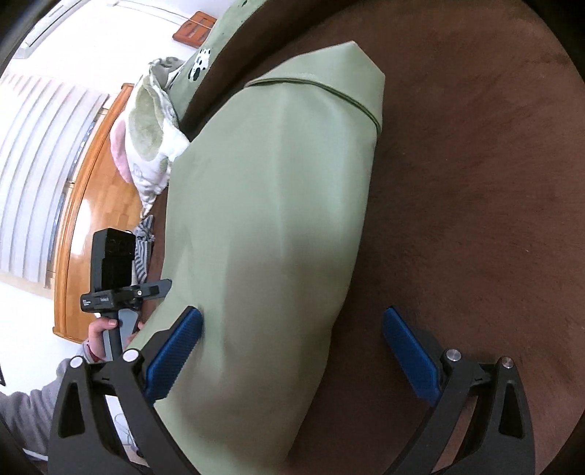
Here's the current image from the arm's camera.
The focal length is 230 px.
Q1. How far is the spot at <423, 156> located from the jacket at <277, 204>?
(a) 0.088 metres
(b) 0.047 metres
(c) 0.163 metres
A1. (a) 0.088 metres

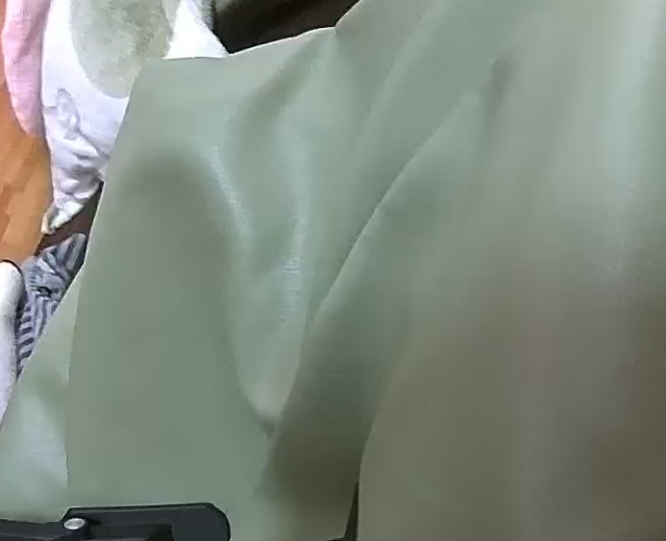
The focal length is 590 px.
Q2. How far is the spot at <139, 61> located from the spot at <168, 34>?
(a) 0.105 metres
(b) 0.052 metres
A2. (b) 0.052 metres

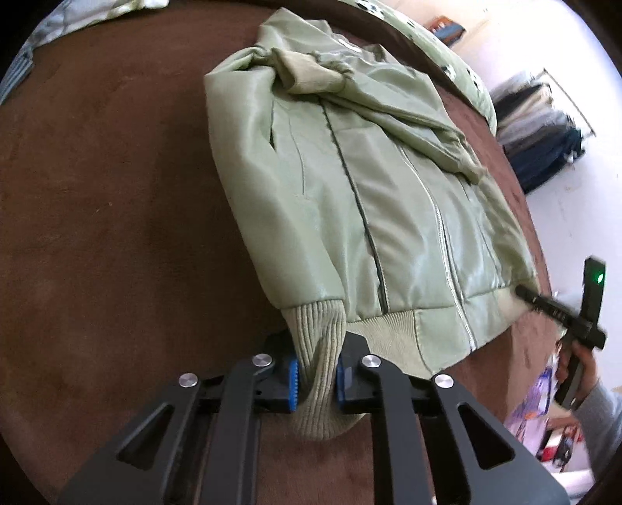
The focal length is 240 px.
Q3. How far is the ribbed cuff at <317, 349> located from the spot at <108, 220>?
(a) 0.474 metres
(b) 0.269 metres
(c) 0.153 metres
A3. (c) 0.153 metres

